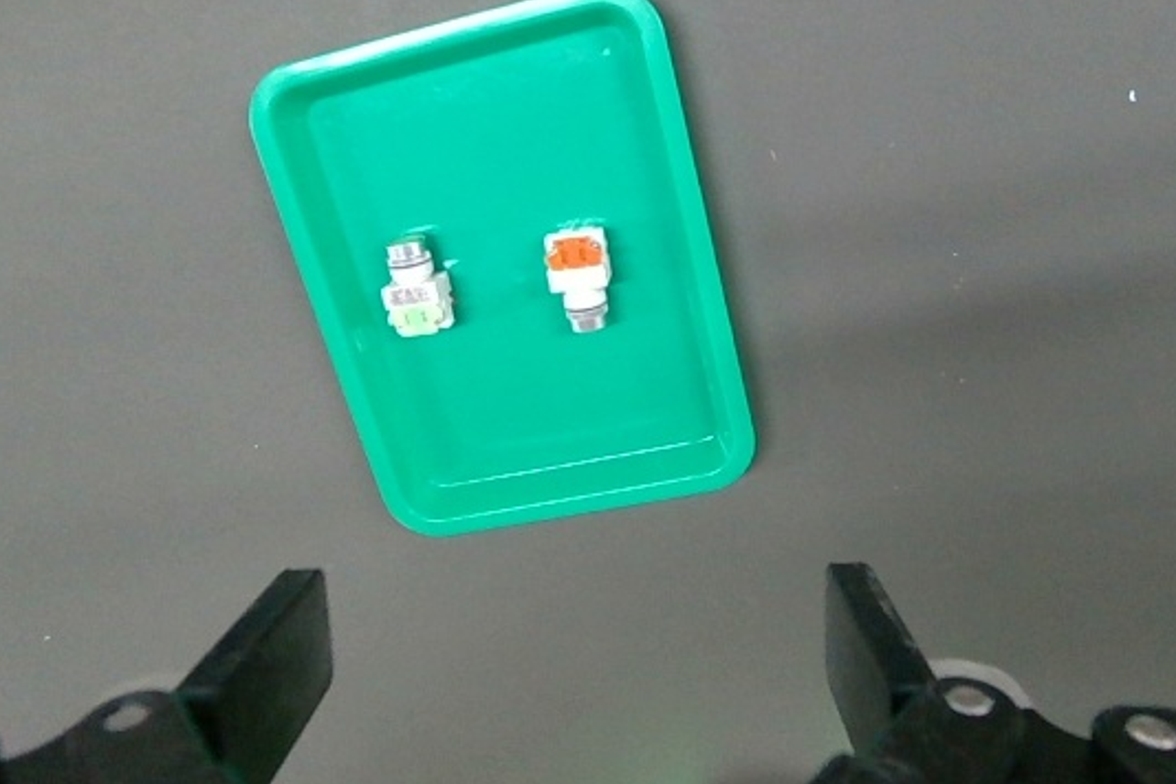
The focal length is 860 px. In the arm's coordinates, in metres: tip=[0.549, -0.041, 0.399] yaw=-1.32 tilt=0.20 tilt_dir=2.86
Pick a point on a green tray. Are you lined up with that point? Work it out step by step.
Green tray: at (487, 131)
Where the gripper would land: (680, 239)
Error right in the picture ≈ -0.122 m
Error up in the picture ≈ 0.067 m
Picture right, in the arm's axes = (cos(yaw), sin(yaw)) = (cos(-1.32), sin(-1.32)) = (0.248, -0.969)
Picture up, in the arm's axes = (-sin(yaw), cos(yaw)) = (0.969, 0.248)
Move = error right × picture right + error up × picture up = -0.122 × (0.248, -0.969) + 0.067 × (0.969, 0.248) = (0.035, 0.135) m
Goal = tip + move = (0.549, -0.041) + (0.035, 0.135) = (0.584, 0.094) m
Distance to move = √(0.035² + 0.135²) = 0.139 m
Lined up (within 0.02 m)? 0.139 ≥ 0.02, so no
